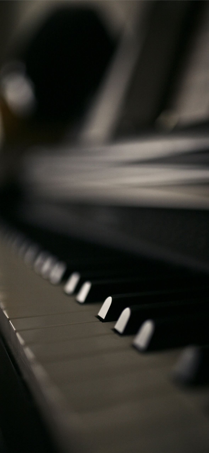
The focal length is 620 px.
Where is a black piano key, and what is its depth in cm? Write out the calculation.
Position in the image: (103, 275)
Opposite edges: (66, 282), (161, 272)
Size in the image = sqrt((161 - 66)^2 + (282 - 272)^2) = 96 px
Physical size: about 8.0 cm
Depth = focal length * physical size / size in the image = 620 * 8.0 / 96 = 51.7 cm
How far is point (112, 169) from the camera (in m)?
0.646
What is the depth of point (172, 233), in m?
0.563
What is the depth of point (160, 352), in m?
0.384
